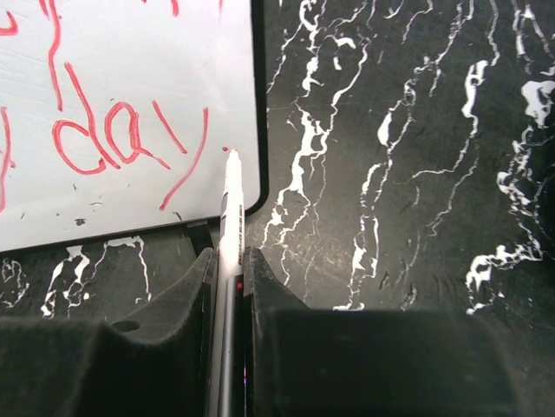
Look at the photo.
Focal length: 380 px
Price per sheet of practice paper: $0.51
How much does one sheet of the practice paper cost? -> One sheet of the practice paper costs $0.51.
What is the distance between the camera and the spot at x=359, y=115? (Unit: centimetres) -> 29.3
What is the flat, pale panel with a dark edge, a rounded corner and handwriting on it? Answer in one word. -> Whiteboard
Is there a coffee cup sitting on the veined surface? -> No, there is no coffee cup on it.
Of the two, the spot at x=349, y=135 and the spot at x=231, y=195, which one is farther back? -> spot at x=349, y=135
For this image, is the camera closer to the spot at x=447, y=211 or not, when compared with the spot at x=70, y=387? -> No.
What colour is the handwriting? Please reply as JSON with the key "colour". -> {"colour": "red"}
